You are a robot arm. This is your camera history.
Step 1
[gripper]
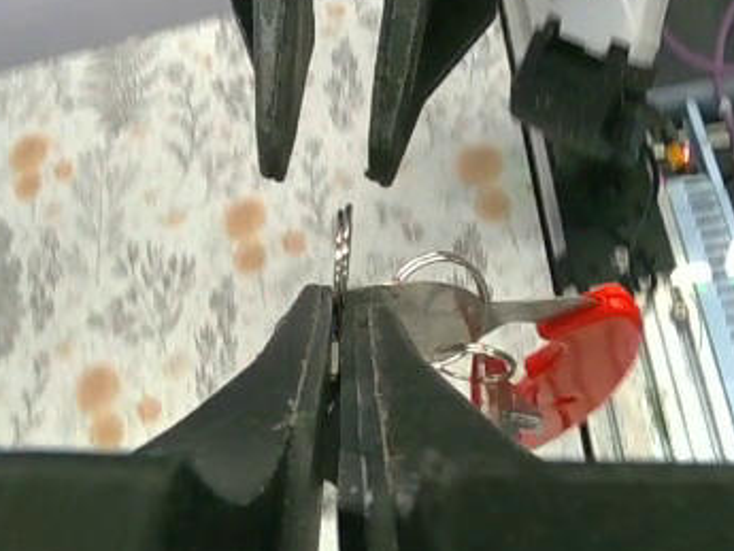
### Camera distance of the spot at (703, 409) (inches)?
It's about 21.4 in away.

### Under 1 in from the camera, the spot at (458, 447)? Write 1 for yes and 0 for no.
0

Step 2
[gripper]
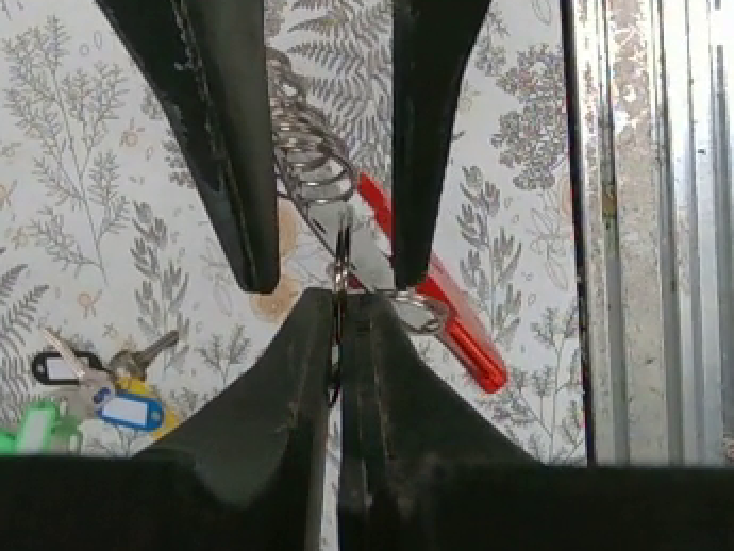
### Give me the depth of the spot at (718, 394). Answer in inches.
18.7 in from the camera.

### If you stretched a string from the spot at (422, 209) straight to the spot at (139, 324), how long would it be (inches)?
Looks like 17.0 in.

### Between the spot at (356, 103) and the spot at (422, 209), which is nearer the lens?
The spot at (422, 209) is nearer the lens.

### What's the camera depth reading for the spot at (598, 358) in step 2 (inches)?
Roughly 19.0 in from the viewpoint.

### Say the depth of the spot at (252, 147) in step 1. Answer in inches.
It's about 29.0 in away.

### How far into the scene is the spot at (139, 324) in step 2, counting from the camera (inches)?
20.5 in.

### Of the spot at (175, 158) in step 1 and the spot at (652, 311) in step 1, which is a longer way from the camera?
The spot at (175, 158) in step 1 is farther.

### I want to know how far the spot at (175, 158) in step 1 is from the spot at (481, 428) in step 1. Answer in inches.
approx 27.8 in

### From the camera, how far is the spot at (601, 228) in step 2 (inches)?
Estimated at 18.4 in.

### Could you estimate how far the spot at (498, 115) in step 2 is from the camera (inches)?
Estimated at 18.3 in.

